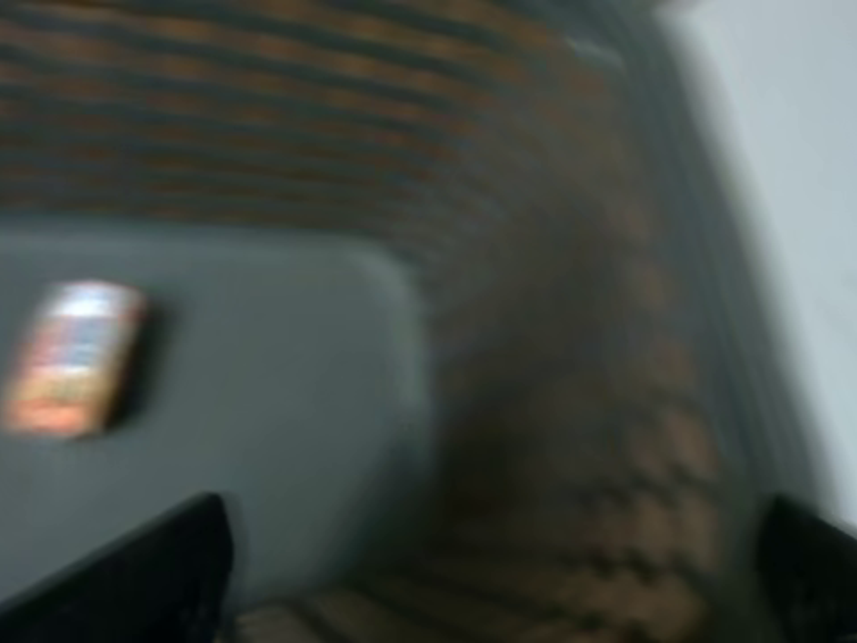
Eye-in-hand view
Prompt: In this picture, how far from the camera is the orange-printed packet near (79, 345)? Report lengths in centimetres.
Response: about 31.9 centimetres

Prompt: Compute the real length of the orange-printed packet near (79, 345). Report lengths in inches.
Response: about 3.5 inches

